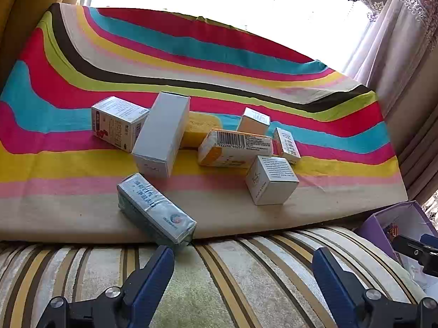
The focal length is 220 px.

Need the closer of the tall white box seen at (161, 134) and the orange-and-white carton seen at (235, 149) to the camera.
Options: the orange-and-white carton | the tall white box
the tall white box
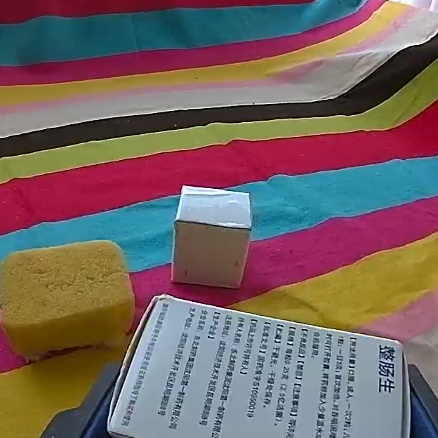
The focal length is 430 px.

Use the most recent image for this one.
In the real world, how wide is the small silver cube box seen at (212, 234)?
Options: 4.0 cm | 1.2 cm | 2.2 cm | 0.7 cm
4.0 cm
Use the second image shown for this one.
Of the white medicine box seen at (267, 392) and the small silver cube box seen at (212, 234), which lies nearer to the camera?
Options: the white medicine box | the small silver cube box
the white medicine box
